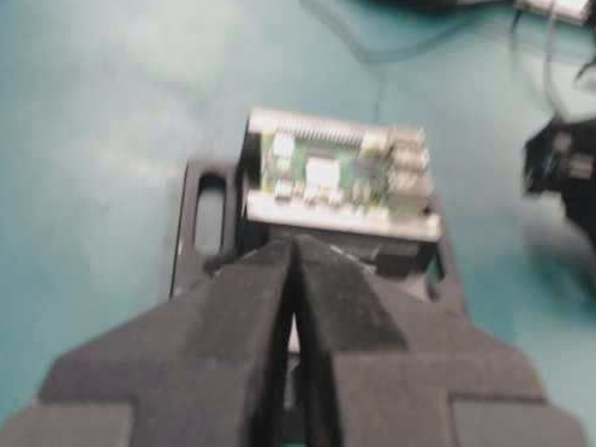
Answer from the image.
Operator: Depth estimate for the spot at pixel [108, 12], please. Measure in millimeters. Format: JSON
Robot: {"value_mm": 610}
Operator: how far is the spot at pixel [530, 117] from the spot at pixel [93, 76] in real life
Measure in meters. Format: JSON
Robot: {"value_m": 0.348}
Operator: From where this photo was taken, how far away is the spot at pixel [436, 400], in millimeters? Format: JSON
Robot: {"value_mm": 75}
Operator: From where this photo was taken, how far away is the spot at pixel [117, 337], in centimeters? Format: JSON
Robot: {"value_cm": 8.9}
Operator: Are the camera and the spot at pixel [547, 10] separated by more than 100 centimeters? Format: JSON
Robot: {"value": false}
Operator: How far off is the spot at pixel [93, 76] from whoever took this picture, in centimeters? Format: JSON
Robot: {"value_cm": 54.0}
